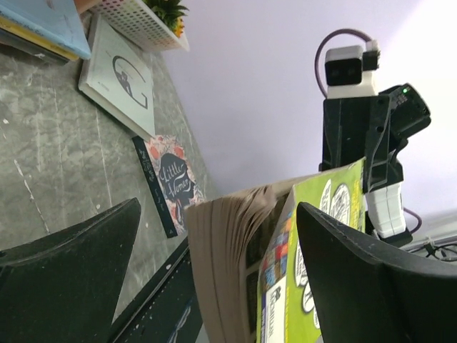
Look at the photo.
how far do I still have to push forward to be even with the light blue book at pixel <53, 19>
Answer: 8.9 in
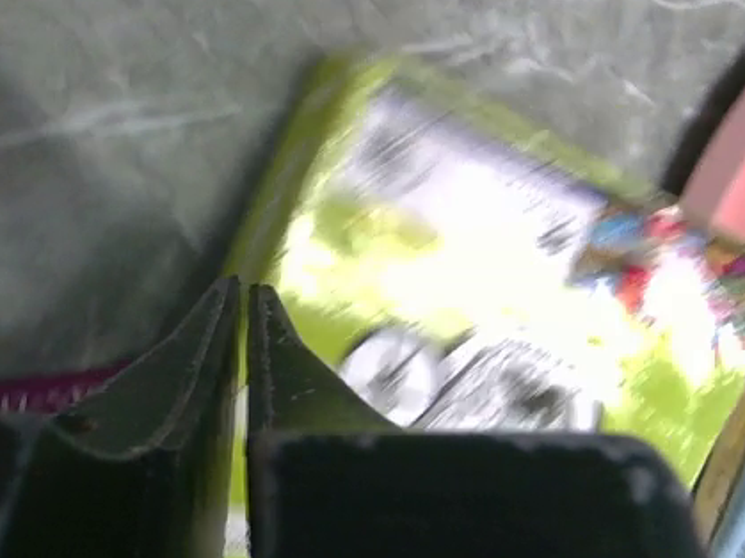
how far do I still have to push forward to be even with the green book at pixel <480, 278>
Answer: 0.8 in
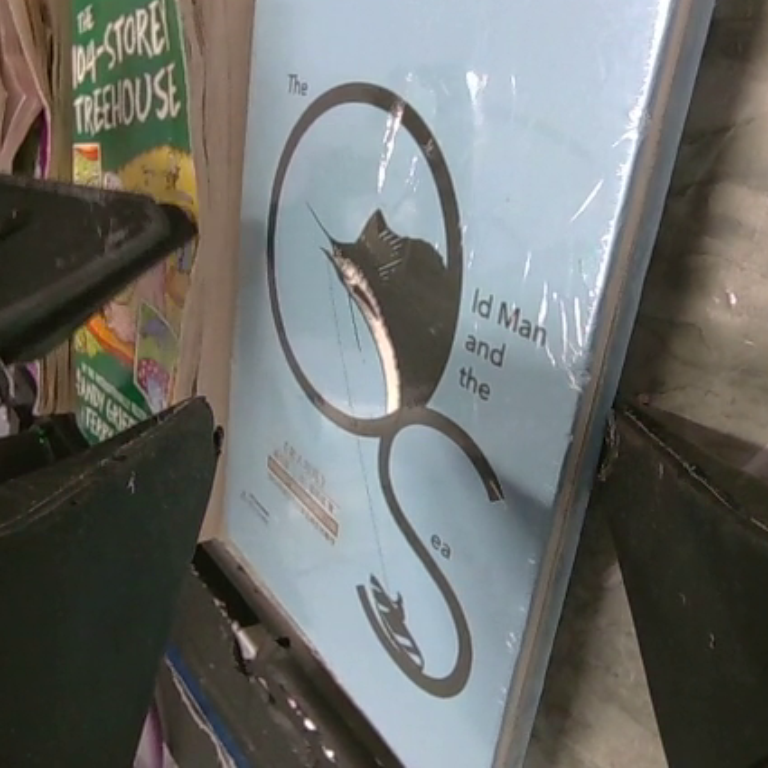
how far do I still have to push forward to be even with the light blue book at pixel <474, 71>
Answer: 2.1 in
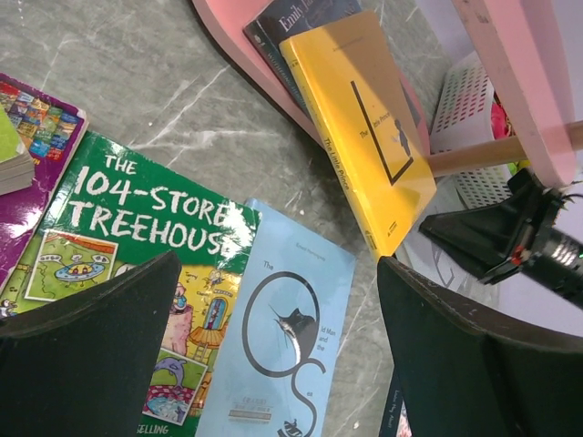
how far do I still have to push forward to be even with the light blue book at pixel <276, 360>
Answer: 0.8 in
